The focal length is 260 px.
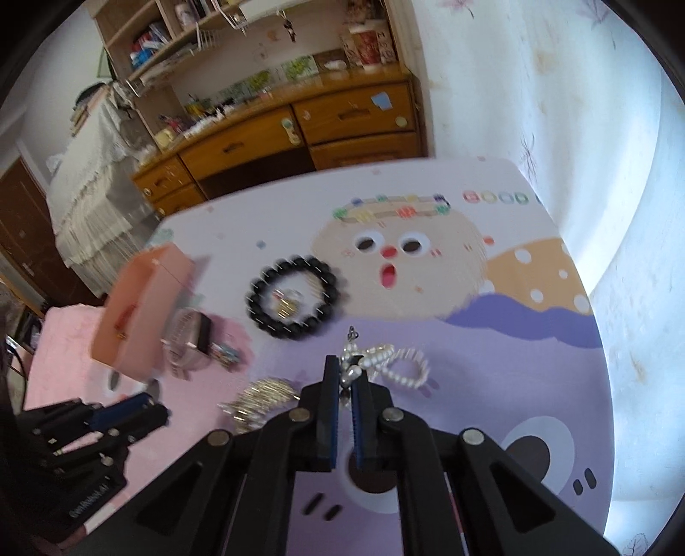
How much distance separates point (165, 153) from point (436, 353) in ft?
3.607

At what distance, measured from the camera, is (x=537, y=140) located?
18.7 cm

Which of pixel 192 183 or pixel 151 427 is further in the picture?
pixel 192 183

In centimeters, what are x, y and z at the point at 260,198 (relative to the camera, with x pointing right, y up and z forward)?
(-12.9, 14.8, 37.0)

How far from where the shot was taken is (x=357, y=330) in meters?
0.204

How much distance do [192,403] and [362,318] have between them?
0.588 ft

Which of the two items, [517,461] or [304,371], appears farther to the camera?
[304,371]

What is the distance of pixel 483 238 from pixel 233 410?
0.895 ft

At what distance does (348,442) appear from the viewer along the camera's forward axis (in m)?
0.157

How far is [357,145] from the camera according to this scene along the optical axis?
2.289 ft

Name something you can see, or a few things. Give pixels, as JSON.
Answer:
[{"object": "white pearl necklace", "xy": [387, 359]}]

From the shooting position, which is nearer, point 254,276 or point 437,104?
point 254,276

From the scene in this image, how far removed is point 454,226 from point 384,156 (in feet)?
1.959

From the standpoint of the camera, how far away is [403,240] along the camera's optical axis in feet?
0.804

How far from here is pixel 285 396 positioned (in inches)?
7.25

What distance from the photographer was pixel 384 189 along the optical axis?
0.300 metres

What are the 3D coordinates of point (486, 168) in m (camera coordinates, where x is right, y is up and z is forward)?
(0.191, 0.168, 0.283)

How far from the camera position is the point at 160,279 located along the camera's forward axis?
10.41 inches
